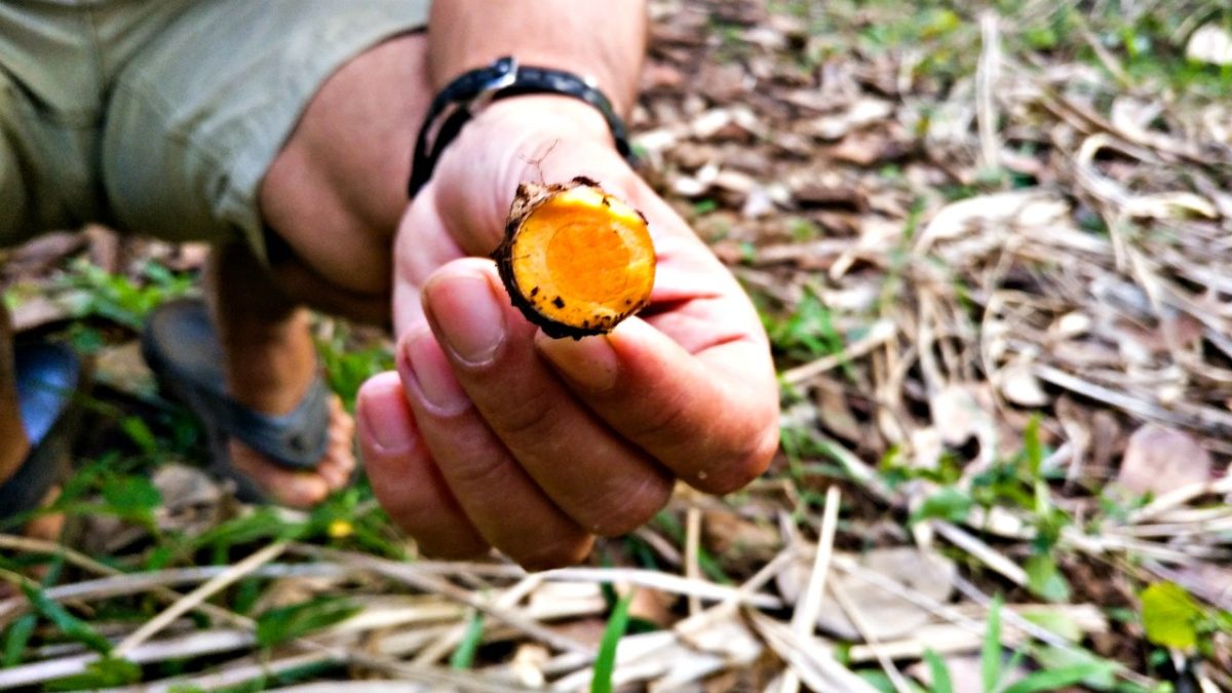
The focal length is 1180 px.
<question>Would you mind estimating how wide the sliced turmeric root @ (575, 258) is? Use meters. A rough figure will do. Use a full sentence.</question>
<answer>Width-wise, the sliced turmeric root @ (575, 258) comes in at 0.03 meters.</answer>
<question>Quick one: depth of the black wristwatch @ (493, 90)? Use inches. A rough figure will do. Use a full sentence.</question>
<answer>The black wristwatch @ (493, 90) appears at a camera distance of 15 inches.</answer>
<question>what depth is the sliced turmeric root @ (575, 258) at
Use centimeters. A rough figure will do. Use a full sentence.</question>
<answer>In this image, the depth of the sliced turmeric root @ (575, 258) is roughly 26 centimeters.</answer>
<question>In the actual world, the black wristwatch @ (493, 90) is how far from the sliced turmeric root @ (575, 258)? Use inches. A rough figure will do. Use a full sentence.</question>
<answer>The distance from the black wristwatch @ (493, 90) to the sliced turmeric root @ (575, 258) is 5 inches.</answer>
